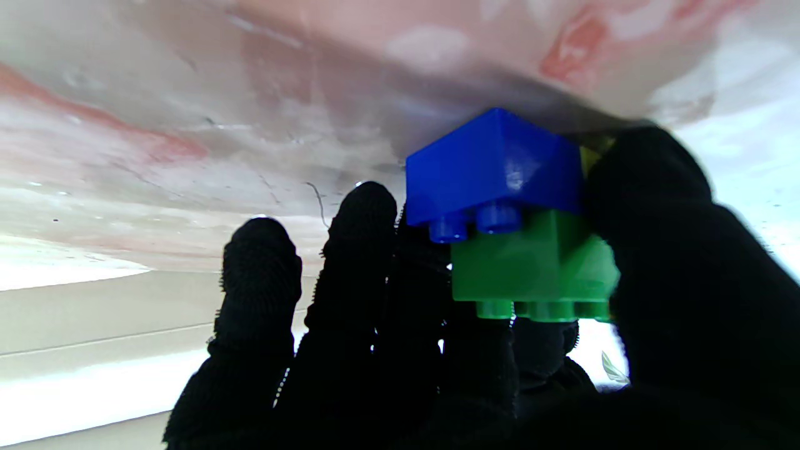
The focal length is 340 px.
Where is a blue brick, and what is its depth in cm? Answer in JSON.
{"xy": [498, 169], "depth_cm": 6.6}
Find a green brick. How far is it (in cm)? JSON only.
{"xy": [537, 272], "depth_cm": 7.2}
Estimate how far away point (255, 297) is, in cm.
9.2
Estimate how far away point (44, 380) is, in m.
0.308
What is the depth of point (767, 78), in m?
0.063
